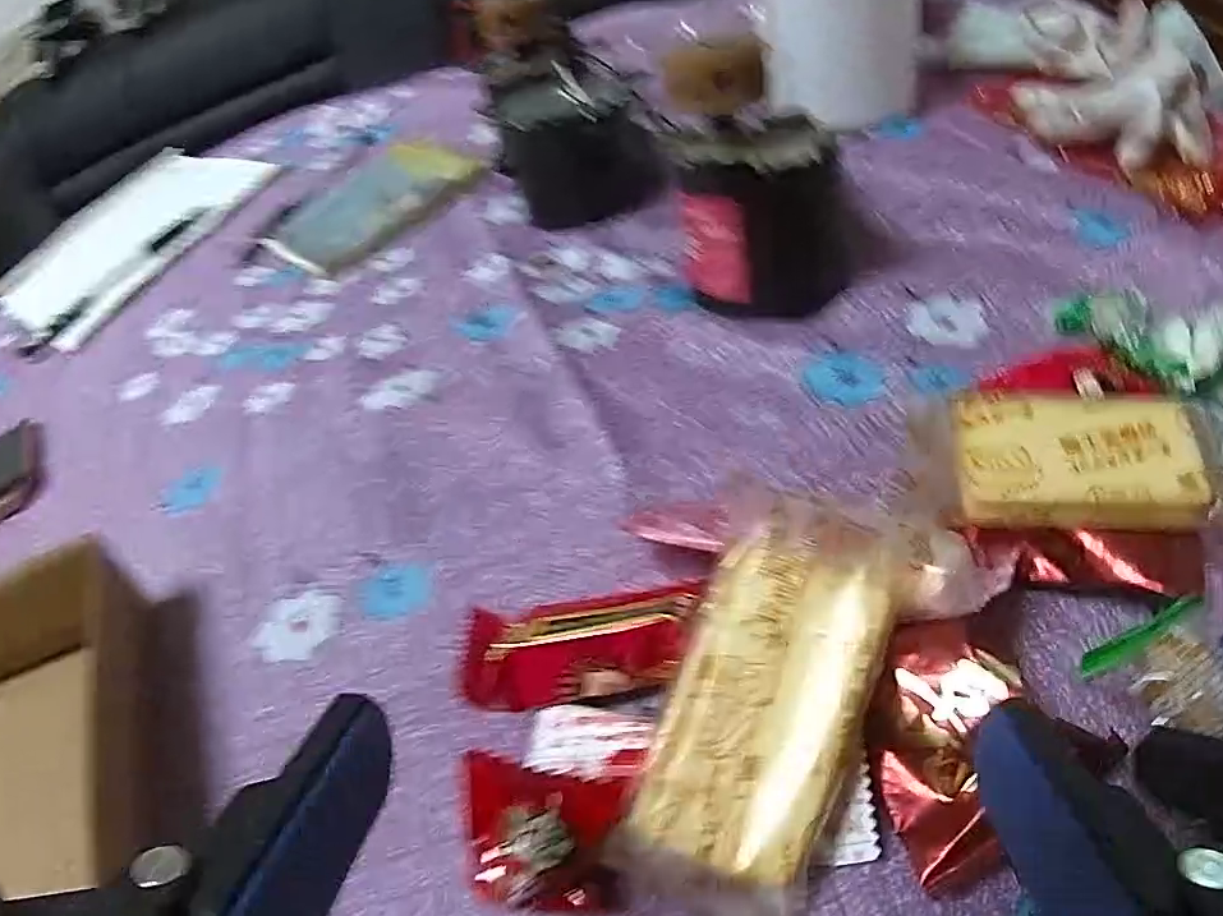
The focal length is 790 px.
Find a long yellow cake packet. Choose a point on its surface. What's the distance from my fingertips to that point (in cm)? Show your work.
Where the fingertips would meet: pixel (681, 684), depth ≈ 13.1 cm
Long yellow cake packet: pixel (761, 732), depth ≈ 14.6 cm
Forward = object depth − fingertip depth = 14.6 − 13.1 = 1.5 cm
Right of the fingertips ≈ 1.5 cm
Down from the fingertips ≈ 1.4 cm
Straight-line distance = √(forward² + right² + down²) = √(1.5² + 1.5² + 1.4²) = 2.5 cm
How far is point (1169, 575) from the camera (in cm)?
16.7
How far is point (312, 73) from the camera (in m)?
1.099
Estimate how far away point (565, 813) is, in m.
0.139
